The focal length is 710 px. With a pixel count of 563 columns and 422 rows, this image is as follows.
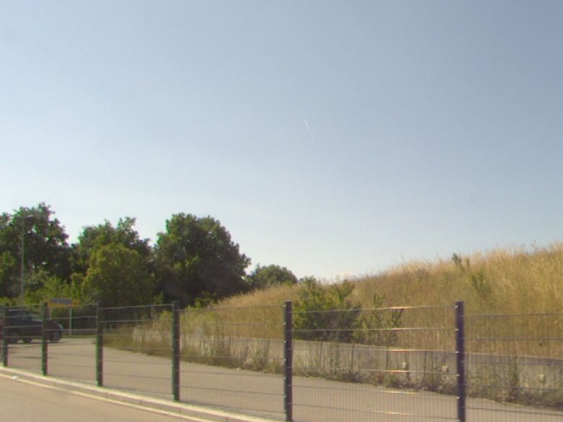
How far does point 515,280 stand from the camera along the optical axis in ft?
64.1

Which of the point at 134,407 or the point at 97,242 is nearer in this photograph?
the point at 134,407

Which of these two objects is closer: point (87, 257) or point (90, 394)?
point (90, 394)

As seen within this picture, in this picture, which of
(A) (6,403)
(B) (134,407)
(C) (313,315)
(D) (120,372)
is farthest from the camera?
(C) (313,315)

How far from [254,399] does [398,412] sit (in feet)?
8.01

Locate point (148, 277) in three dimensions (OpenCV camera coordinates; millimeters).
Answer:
(-13699, 6961, 78795)

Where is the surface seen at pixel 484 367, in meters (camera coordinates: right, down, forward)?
(3.41, 2.52, 11.41)

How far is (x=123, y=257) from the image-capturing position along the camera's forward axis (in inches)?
2807

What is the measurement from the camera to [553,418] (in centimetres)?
904

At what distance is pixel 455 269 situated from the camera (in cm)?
2550

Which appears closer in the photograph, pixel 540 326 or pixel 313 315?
pixel 540 326

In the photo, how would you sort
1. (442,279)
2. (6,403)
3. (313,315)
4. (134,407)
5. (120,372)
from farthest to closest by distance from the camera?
(442,279)
(313,315)
(120,372)
(6,403)
(134,407)

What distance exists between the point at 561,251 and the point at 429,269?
16.8ft

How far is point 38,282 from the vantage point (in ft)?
259

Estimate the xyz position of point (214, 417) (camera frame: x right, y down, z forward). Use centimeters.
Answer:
(-80, 246, 884)

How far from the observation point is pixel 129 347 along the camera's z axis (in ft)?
82.7

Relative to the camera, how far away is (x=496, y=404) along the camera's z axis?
10.4 m

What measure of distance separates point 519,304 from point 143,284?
5611cm

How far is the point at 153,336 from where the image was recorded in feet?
78.5

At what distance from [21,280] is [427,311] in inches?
2700

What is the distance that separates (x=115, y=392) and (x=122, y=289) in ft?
193

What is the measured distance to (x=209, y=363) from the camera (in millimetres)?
18493

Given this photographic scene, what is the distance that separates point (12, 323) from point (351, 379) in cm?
725
